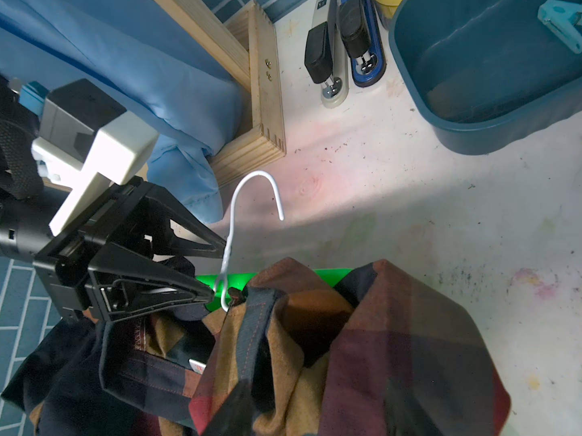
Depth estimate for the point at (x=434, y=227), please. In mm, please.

253 millimeters

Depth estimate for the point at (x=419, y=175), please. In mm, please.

275 millimeters

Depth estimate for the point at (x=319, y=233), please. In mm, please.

323 millimeters

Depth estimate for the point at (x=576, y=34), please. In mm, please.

220 millimeters

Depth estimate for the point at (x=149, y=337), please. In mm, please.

263 millimeters

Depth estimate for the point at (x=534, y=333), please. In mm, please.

192 millimeters

